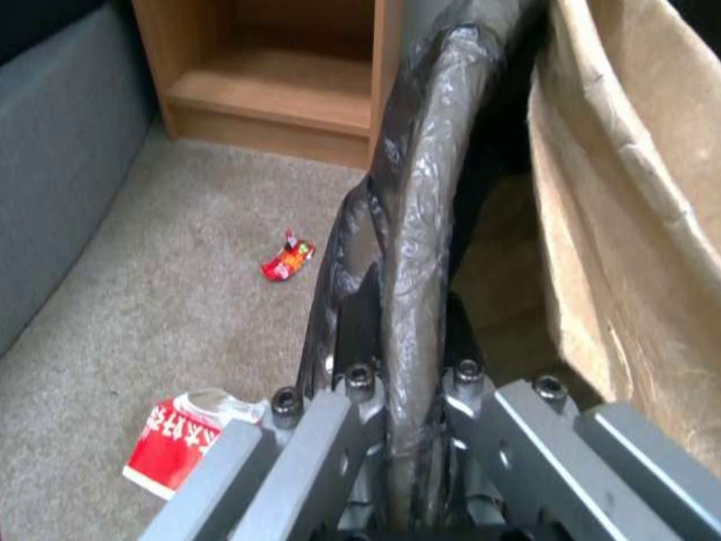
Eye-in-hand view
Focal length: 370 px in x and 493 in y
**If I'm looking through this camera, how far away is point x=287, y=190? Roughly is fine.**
63 cm

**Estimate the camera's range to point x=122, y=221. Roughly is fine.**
56 cm

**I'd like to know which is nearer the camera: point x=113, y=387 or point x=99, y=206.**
point x=113, y=387

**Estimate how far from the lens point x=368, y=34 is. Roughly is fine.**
85 cm

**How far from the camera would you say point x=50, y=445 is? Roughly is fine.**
38 cm

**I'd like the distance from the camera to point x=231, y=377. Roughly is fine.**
44 cm

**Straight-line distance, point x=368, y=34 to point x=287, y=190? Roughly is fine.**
40 cm

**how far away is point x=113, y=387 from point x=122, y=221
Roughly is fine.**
23 cm

